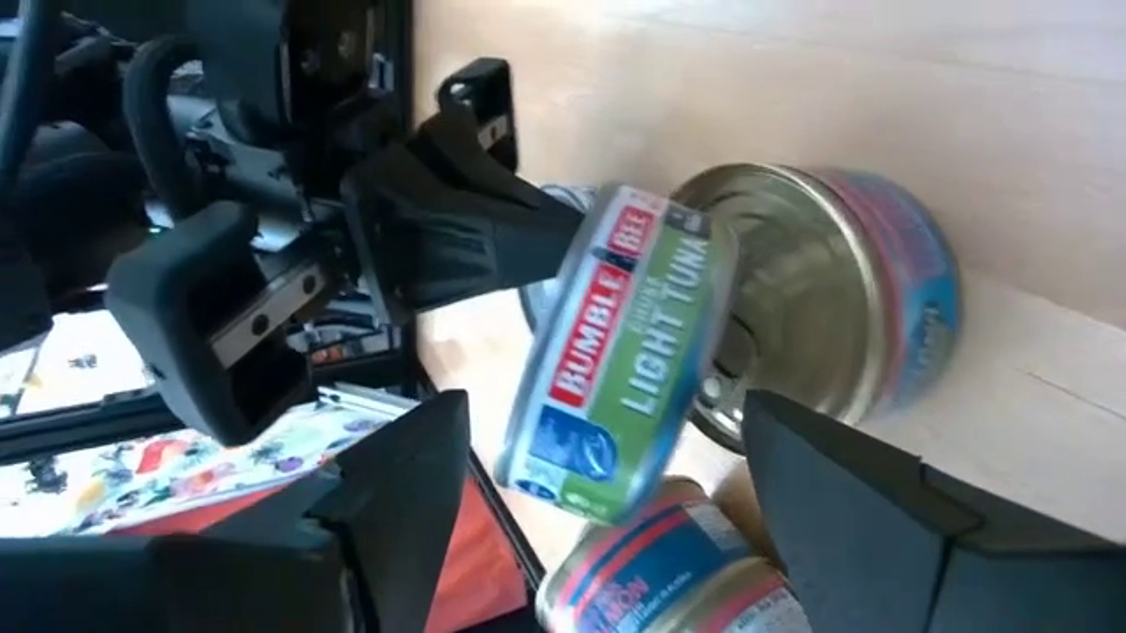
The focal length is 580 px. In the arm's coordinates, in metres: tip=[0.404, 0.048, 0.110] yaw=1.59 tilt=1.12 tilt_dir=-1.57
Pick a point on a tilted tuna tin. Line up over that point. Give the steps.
Tilted tuna tin: pixel (620, 354)
Spot straight below the gripper: (682, 399)
Error right in the picture ≈ -0.011 m
Error up in the picture ≈ 0.007 m
Picture right, in the arm's axes = (cos(yaw), sin(yaw)) = (cos(1.59), sin(1.59)) = (-0.019, 1.000)
Picture up, in the arm's axes = (-sin(yaw), cos(yaw)) = (-1.000, -0.019)
Move = error right × picture right + error up × picture up = -0.011 × (-0.019, 1.000) + 0.007 × (-1.000, -0.019) = (-0.007, -0.011) m
Goal = tip + move = (0.404, 0.048) + (-0.007, -0.011) = (0.397, 0.037) m
Length of the move = √((-0.007)² + (-0.011)²) = 0.013 m
Already lined up (within 0.02 m)? 0.013 < 0.02, so yes
